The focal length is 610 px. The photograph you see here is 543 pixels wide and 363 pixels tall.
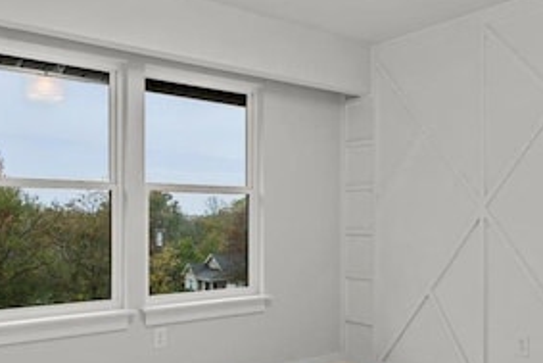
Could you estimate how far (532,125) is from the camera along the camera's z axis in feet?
12.4

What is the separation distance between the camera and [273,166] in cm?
482

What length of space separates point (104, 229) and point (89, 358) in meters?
0.82

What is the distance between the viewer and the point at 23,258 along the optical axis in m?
3.74

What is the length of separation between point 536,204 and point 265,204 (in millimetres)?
1999

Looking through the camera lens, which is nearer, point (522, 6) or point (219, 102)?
point (522, 6)

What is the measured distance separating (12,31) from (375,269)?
3.08 metres

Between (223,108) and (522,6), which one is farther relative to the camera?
(223,108)

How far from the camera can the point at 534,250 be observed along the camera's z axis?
3723 millimetres

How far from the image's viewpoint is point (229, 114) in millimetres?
4752

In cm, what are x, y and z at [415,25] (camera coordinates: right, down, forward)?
(108, -115, 453)

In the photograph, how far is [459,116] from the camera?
14.0 ft

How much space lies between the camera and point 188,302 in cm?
437

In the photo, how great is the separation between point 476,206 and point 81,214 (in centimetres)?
263

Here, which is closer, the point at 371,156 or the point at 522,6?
the point at 522,6

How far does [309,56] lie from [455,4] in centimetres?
113

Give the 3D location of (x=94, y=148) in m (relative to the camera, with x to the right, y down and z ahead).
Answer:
(-1.14, -0.20, 4.08)

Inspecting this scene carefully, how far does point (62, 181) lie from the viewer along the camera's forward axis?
3871 mm

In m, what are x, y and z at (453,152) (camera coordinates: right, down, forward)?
(1.32, -0.20, 4.30)

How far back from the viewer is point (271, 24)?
4439mm

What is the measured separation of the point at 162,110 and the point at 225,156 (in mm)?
606
